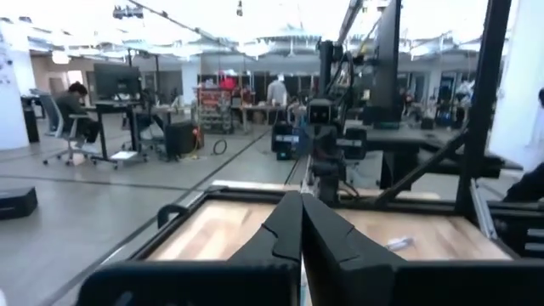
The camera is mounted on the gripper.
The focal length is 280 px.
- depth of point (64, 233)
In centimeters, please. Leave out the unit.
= 229.5
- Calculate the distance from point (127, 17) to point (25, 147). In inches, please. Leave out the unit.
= 114.2
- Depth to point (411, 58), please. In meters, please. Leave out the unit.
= 4.493
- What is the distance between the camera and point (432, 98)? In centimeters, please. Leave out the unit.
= 458.9
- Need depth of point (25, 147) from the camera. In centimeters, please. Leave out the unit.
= 478.0
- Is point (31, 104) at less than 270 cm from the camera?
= No.
